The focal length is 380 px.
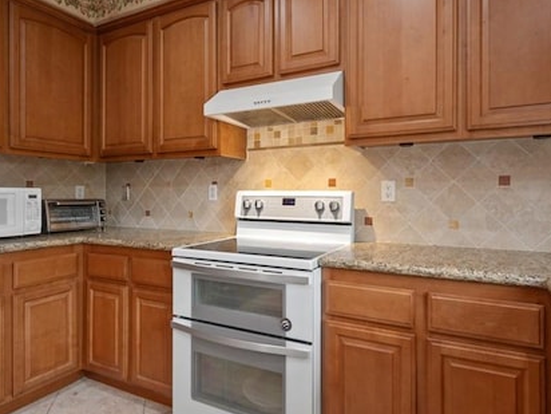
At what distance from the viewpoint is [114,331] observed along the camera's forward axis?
89.1 inches

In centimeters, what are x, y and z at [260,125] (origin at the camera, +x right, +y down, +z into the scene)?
(-10, -51, 238)

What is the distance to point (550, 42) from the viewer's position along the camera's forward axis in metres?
1.45

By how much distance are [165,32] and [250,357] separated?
197cm

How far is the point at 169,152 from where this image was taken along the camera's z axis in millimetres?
2405

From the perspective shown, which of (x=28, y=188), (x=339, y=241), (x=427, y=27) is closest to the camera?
(x=427, y=27)

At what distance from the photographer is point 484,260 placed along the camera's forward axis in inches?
60.1

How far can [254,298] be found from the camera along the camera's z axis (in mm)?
1700

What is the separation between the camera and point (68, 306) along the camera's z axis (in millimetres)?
2317

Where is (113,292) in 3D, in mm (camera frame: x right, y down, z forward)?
(-946, 496, 2252)

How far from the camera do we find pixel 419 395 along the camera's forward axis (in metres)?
1.46

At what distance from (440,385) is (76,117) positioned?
8.57 ft

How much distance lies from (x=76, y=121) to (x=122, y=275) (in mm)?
1146

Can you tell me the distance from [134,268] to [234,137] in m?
0.97

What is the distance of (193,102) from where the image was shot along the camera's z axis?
2.29m

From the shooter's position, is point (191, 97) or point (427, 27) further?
point (191, 97)

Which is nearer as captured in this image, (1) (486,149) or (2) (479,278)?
(2) (479,278)

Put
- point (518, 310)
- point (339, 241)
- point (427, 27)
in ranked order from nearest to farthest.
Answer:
point (518, 310)
point (427, 27)
point (339, 241)

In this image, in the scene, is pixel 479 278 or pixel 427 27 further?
pixel 427 27

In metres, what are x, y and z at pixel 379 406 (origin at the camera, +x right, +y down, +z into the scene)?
(0.41, 0.79, 1.53)

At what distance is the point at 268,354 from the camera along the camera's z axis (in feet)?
5.41

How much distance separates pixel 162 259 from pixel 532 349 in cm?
167

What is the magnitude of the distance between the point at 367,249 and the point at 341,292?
0.33 metres
